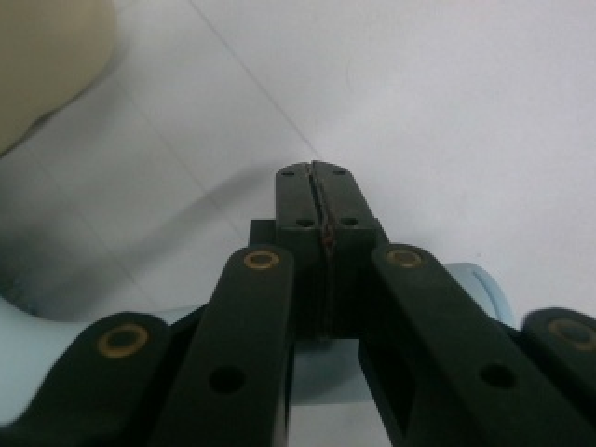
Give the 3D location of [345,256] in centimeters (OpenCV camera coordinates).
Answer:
(0.9, 0.6, 7.7)

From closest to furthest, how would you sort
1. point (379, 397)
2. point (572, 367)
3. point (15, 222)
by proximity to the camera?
point (572, 367)
point (379, 397)
point (15, 222)

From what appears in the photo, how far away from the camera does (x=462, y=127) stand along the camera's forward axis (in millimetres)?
121

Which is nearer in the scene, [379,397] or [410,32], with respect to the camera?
[379,397]

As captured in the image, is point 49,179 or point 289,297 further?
point 49,179

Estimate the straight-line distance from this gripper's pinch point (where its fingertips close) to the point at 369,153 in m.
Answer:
0.026

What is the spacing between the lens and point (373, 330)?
0.243 ft

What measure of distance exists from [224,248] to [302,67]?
2.24 inches

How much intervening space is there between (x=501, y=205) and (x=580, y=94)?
0.143ft

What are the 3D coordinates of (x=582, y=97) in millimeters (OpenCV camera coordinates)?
(88, -39, 126)

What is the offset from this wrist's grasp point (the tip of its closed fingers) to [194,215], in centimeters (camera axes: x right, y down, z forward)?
(-3.1, 0.2, 0.5)

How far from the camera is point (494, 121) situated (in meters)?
0.122

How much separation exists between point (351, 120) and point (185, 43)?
5.2 cm

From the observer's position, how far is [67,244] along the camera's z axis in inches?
4.26

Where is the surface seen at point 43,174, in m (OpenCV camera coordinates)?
(-0.070, -0.014, 0.109)

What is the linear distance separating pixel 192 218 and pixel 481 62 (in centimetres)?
9.8

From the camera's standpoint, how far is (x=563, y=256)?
12.3cm

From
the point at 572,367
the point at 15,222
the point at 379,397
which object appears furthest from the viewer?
the point at 15,222

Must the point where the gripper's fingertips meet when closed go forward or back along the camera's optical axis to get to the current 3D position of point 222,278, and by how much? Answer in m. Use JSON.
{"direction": "back", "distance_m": 0.041}

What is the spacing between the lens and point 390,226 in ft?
0.386

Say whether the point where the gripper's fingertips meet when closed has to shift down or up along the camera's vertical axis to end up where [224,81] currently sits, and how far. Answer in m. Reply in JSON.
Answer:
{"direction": "up", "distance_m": 0.036}

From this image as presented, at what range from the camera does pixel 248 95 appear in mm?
115

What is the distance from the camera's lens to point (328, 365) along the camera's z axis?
10.3cm

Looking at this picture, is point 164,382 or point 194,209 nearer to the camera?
point 164,382

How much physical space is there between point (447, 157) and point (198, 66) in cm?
7.7

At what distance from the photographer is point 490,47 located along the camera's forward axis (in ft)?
0.405
